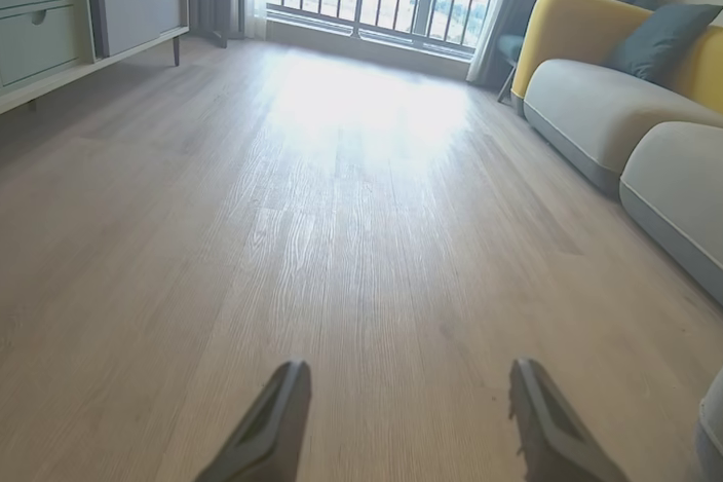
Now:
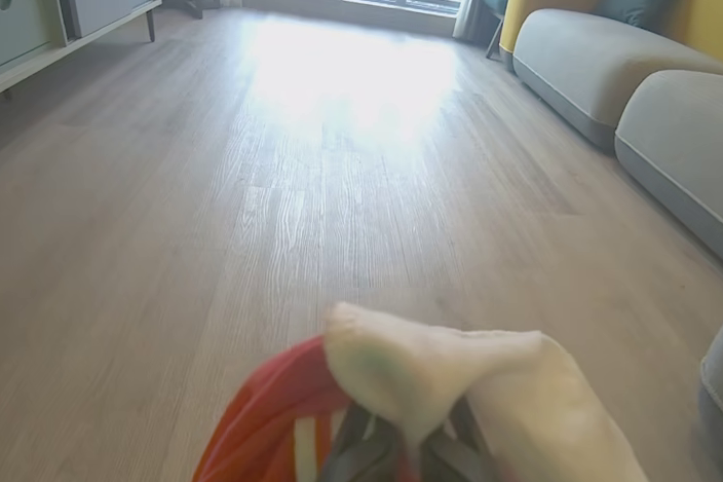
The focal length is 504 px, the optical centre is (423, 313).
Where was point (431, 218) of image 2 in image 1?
[438, 249]
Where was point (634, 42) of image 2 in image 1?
[641, 94]
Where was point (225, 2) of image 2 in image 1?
[249, 34]
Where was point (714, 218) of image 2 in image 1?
[715, 265]
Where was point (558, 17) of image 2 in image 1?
[569, 67]
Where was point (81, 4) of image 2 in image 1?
[112, 25]
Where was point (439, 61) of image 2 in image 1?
[451, 101]
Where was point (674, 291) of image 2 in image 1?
[674, 334]
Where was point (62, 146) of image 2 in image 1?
[81, 157]
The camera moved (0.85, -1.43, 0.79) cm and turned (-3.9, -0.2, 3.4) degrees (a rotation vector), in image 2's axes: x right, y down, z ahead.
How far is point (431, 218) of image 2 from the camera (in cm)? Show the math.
In image 1: (438, 249)
Lens distortion: small
Without the rotation = (438, 249) rotated by (3.9, 0.2, -3.4) degrees = (435, 213)
Shift in y = 213 − 218 = -5 px, too small to triangulate
Depth by eye ≈ 126.0 cm
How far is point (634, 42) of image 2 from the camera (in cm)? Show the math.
In image 1: (641, 94)
Lens distortion: small
Without the rotation = (641, 94) rotated by (3.9, 0.2, -3.4) degrees = (636, 38)
Shift in y = 38 − 42 = -4 px, too small to triangulate
Depth by eye ≈ 183.4 cm
